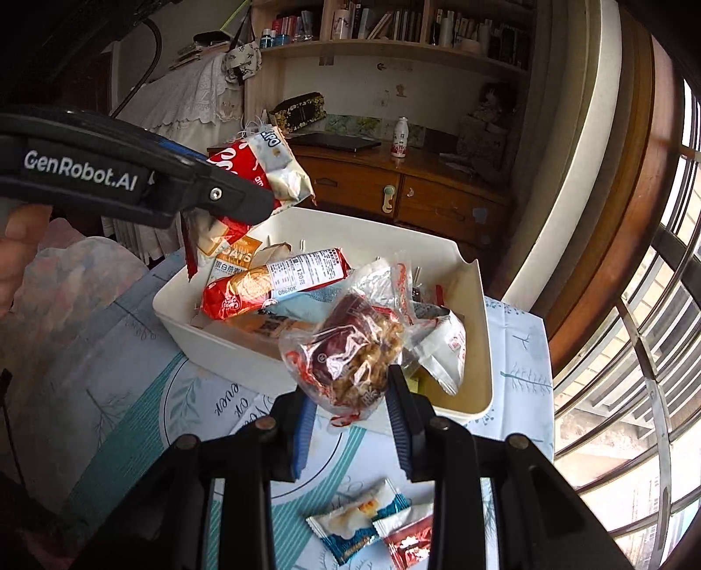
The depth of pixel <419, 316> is 238 millimeters.
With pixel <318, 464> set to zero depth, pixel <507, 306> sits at 181 millimeters.
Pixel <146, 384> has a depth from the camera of 232 millimeters.
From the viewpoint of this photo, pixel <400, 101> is 981 millimeters away.
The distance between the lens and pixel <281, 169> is 123 millimeters.
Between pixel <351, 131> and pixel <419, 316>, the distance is 1270 millimeters.
